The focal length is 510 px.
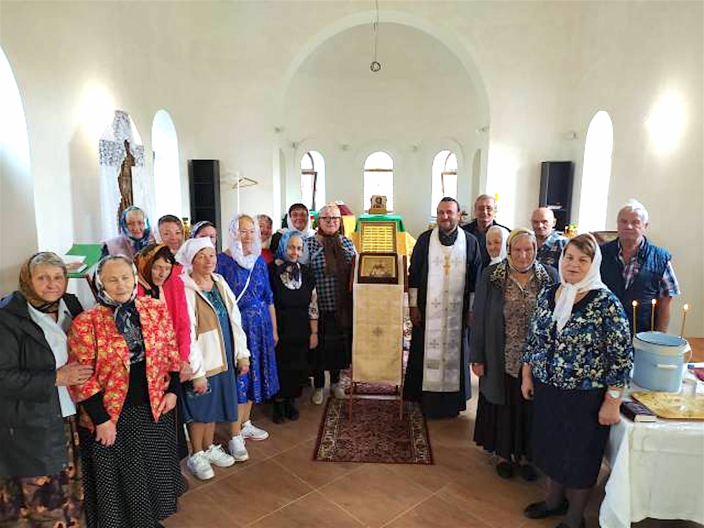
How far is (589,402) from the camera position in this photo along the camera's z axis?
2.39 metres

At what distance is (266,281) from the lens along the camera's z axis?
3557 millimetres

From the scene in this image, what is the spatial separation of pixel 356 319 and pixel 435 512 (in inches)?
58.0

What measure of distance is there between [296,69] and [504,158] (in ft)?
13.0

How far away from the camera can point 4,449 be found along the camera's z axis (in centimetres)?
214

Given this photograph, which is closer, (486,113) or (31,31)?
(31,31)

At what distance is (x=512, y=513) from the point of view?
112 inches

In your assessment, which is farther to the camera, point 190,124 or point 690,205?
point 190,124

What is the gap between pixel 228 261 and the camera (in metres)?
3.37

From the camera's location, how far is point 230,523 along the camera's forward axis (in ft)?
9.04

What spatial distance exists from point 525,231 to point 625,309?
1139 millimetres

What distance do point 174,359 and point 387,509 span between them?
148cm

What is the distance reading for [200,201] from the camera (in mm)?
8828

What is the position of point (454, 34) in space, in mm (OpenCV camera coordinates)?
(1713, -3816, 8438)

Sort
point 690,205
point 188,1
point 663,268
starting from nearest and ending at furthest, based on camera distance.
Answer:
point 663,268
point 690,205
point 188,1

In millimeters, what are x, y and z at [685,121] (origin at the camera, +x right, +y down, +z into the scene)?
(3482, -1485, 5289)

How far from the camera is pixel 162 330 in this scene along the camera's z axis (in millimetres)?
2398

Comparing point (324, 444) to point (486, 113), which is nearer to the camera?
point (324, 444)

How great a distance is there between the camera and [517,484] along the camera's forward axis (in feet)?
10.3

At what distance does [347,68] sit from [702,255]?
10183 mm

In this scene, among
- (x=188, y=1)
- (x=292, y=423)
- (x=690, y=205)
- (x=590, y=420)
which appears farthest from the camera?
(x=188, y=1)

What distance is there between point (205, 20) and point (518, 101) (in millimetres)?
5382

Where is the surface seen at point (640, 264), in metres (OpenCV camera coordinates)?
(1.91, 0.00, 3.36)
